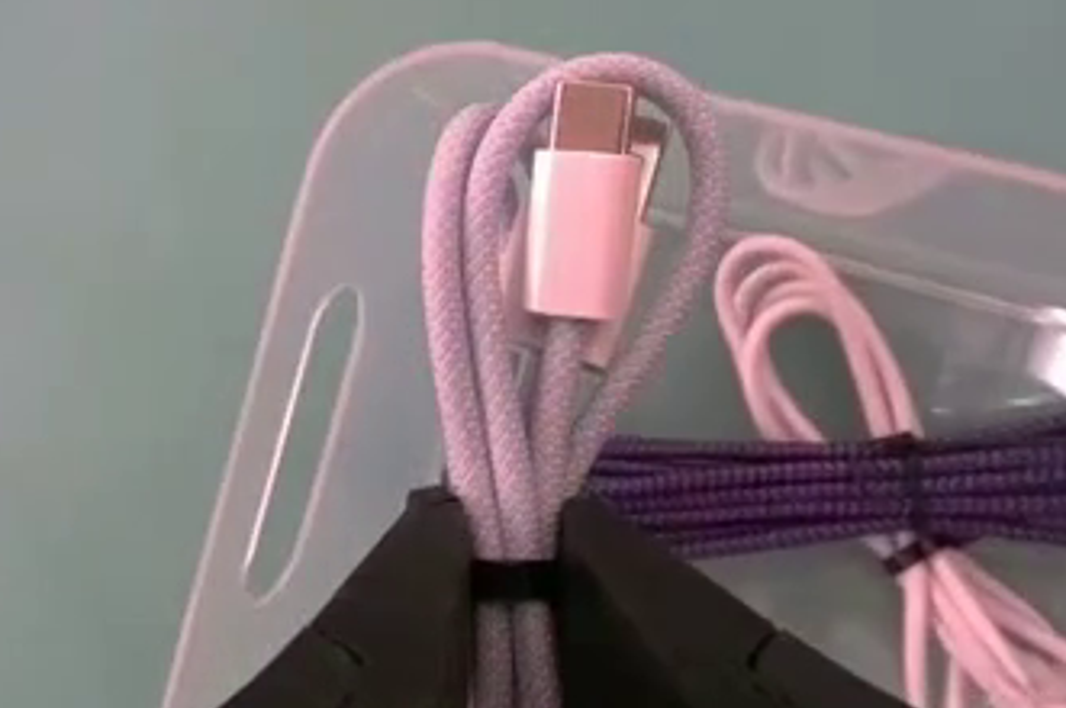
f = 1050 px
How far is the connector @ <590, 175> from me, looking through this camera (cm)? about 10.9 cm
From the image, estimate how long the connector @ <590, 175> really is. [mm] about 25 mm
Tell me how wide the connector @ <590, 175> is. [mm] about 11 mm
